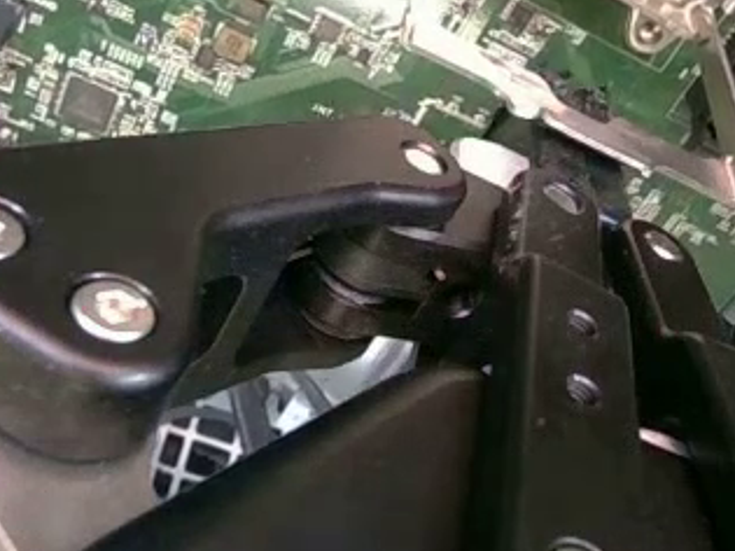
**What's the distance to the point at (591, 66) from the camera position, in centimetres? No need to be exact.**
~19 centimetres

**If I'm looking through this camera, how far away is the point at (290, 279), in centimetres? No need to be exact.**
~11 centimetres

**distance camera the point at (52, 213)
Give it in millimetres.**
~79 millimetres

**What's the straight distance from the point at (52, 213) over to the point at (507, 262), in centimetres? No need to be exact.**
~5 centimetres

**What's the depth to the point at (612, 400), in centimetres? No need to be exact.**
~8 centimetres

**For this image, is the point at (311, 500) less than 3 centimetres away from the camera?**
No

